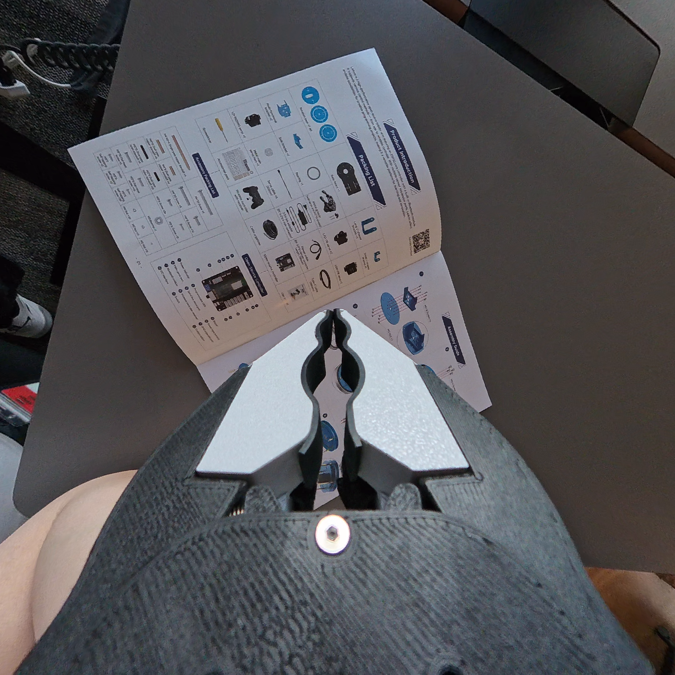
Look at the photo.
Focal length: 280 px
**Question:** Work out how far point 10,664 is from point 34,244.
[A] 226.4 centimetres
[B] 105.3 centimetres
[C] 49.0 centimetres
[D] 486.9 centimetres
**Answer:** [B] 105.3 centimetres

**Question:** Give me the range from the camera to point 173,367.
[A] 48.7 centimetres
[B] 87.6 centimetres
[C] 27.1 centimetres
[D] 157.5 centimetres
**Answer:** [C] 27.1 centimetres

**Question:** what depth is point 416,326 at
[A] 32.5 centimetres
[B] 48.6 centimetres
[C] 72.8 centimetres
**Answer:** [A] 32.5 centimetres

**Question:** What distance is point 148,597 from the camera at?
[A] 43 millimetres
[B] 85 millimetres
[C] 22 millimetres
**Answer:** [A] 43 millimetres

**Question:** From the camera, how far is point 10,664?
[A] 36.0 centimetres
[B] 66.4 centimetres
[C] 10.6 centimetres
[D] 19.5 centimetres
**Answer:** [D] 19.5 centimetres

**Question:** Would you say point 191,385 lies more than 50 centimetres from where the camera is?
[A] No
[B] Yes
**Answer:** [A] No

